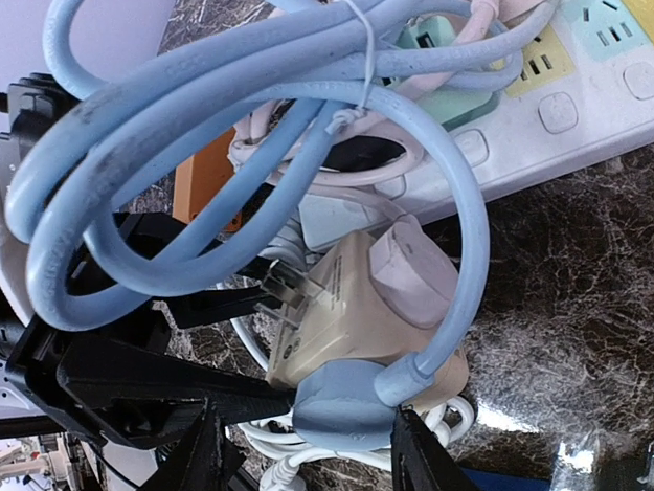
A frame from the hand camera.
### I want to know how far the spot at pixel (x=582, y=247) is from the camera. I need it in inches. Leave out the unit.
5.3

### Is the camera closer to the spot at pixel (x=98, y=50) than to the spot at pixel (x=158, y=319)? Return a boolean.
False

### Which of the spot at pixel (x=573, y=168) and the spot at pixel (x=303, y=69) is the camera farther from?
spot at pixel (x=573, y=168)

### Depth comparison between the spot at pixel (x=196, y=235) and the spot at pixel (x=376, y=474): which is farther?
spot at pixel (x=376, y=474)

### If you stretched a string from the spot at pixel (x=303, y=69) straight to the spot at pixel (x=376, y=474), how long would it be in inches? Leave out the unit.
8.7

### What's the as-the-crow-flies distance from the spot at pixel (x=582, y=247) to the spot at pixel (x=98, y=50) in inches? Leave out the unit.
25.5

